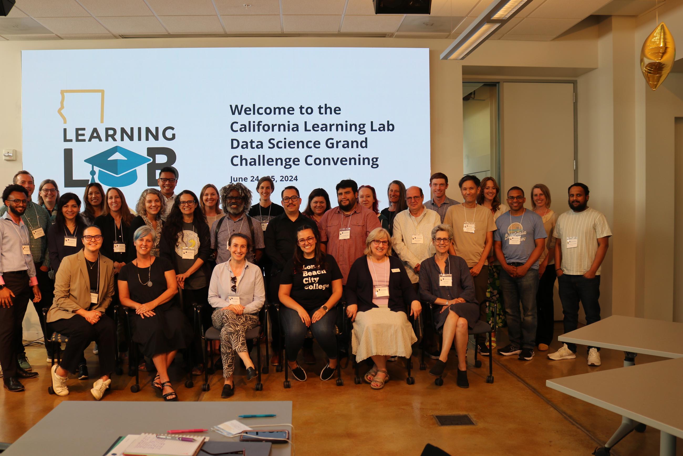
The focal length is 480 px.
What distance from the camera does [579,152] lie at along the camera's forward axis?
6.07 meters

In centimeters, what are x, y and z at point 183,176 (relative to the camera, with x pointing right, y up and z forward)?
(-181, 59, 545)

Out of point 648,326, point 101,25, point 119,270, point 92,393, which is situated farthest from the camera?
point 101,25

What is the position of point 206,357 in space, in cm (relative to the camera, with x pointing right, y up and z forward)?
(-110, -106, 389)

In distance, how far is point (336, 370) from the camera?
13.6ft

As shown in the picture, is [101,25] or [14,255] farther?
[101,25]

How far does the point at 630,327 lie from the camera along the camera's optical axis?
282cm

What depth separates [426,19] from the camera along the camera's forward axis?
5.09m

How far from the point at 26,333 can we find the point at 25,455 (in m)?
4.69

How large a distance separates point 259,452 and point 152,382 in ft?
8.29

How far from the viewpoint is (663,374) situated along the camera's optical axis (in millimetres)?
2027

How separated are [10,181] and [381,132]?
4296 mm

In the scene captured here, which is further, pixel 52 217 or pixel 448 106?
pixel 448 106

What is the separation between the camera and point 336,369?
416 centimetres

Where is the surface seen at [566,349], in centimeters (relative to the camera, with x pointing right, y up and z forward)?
(210, -113, 443)

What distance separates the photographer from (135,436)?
5.49 feet

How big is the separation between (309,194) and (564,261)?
253cm

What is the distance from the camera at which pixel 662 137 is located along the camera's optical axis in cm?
540

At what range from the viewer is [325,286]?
13.0 feet

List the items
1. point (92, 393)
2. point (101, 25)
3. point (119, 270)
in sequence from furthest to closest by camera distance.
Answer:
point (101, 25) > point (119, 270) > point (92, 393)

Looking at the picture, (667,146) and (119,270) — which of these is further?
(667,146)

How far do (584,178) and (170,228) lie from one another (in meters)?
4.95

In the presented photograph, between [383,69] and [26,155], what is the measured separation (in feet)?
13.7
